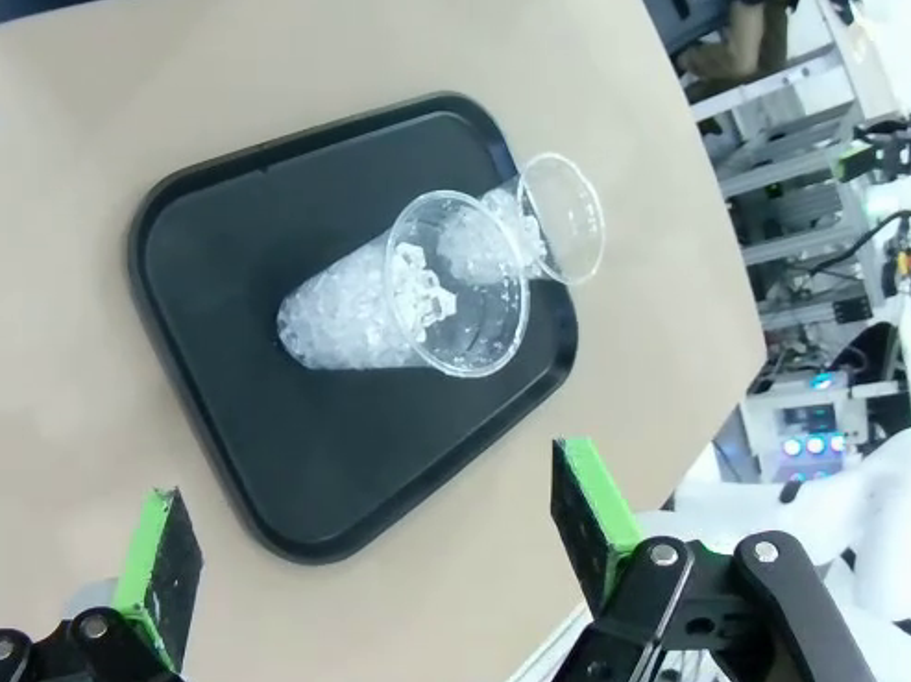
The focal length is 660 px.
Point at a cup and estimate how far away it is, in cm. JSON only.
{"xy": [398, 304], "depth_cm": 31.0}
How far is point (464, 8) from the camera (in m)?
0.581
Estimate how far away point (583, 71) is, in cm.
67.6
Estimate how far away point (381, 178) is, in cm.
49.3
